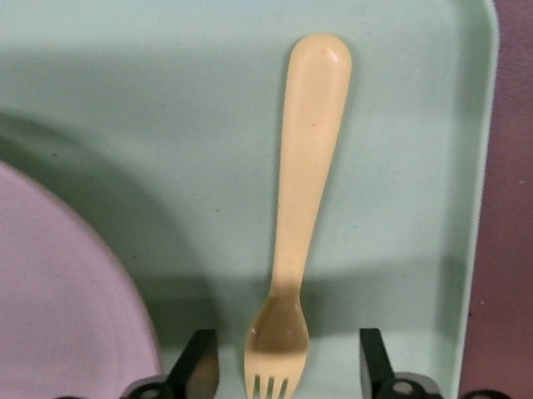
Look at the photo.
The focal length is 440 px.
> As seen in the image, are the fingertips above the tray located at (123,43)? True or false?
False.
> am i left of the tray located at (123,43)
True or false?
False.
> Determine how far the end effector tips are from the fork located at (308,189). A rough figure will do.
Approximately 6 cm.
